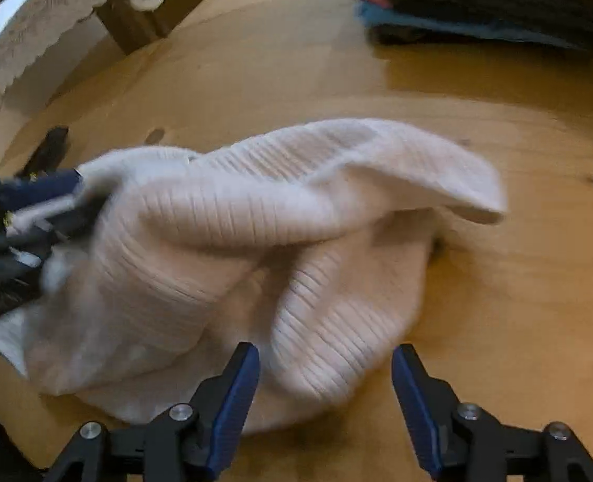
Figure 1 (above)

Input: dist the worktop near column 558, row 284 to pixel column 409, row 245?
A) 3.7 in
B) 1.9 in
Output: A) 3.7 in
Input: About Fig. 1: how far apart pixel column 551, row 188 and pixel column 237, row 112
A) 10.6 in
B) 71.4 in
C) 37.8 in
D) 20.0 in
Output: A) 10.6 in
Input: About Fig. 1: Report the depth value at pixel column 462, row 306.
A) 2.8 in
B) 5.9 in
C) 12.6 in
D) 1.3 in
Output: B) 5.9 in
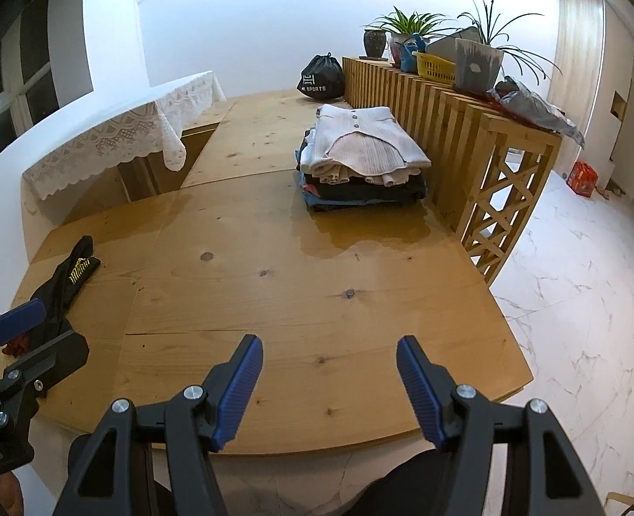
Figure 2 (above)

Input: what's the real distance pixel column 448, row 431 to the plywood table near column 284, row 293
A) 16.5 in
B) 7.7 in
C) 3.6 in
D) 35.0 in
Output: A) 16.5 in
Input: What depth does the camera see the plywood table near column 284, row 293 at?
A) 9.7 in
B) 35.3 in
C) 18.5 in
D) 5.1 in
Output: C) 18.5 in
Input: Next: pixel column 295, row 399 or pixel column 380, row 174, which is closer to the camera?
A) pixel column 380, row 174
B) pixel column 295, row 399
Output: B) pixel column 295, row 399
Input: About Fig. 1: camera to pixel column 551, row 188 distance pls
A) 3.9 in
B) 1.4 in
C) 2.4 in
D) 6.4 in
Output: D) 6.4 in
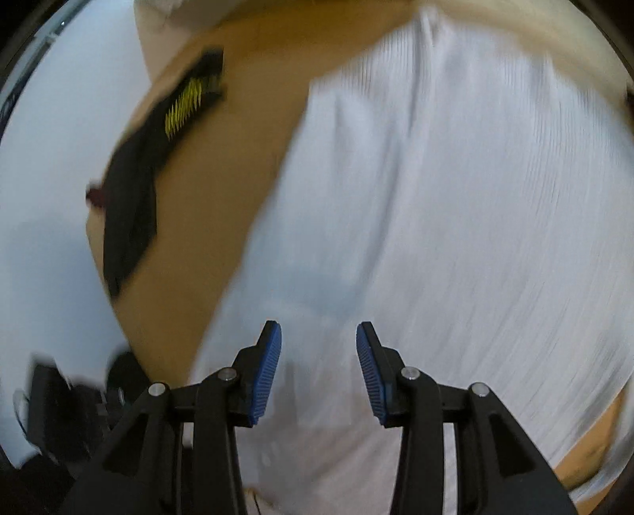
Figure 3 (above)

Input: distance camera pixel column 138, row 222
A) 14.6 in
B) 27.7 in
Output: A) 14.6 in
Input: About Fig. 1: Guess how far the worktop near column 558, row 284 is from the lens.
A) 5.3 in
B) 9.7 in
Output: A) 5.3 in
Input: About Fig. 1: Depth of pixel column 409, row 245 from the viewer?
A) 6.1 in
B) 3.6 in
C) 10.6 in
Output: A) 6.1 in
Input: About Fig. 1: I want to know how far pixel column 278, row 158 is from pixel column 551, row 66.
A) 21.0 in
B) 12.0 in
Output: B) 12.0 in
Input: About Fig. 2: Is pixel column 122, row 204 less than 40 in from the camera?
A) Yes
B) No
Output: A) Yes
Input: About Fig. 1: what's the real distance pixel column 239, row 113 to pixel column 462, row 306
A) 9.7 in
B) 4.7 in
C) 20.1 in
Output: A) 9.7 in
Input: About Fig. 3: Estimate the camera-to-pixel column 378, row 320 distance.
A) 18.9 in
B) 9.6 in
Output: B) 9.6 in
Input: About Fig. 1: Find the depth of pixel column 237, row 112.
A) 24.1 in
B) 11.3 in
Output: B) 11.3 in
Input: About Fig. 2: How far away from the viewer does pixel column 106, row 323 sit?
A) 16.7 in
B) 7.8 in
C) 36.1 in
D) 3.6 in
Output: A) 16.7 in
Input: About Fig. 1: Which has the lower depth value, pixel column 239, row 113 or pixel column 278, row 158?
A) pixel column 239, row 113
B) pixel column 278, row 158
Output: B) pixel column 278, row 158
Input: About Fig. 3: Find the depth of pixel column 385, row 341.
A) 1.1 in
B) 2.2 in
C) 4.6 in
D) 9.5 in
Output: D) 9.5 in
